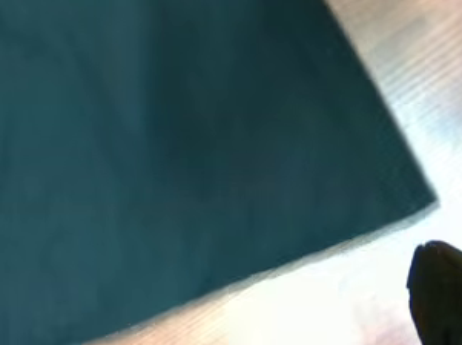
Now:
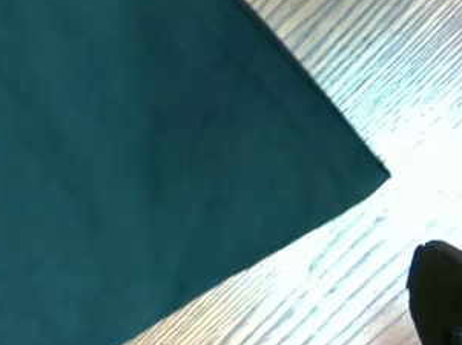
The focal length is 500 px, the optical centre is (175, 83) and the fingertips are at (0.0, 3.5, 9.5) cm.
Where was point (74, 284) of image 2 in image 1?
[100, 259]
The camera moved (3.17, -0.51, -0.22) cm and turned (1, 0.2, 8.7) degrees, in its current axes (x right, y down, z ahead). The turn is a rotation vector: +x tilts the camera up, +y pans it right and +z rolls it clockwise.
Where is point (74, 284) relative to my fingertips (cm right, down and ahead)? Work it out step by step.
Same point in image 1: (100, 259)
Lens distortion: small
Without the rotation = (100, 259) rotated by (-1, -0.2, -8.7) degrees = (126, 278)
Parallax in x = 126 - 74 = 52 px
Pixels from centre = 126 - 175 = -49 px
Depth = (focal length · move right - pixels from centre · move ahead) / parallax = (500 · 3.17 - (-49) · (-0.22)) / 52 = (1585 - 10.78) / 52 = 1574.22 / 52 = 30.3 cm
Right of the camera = (x - centre x) · depth / focal length = (74 - 175) · 30.3 / 500 = -6.1 cm
Down from the camera = (y - centre y) · depth / focal length = (284 - 83) · 30.3 / 500 = 12.2 cm
Offset = (right, down, depth) - fingertips = (-6.1, 12.2, 30.3) - (0.0, 3.5, 9.5) = (-6.1, 8.7, 20.8) cm
Between the fingers? no
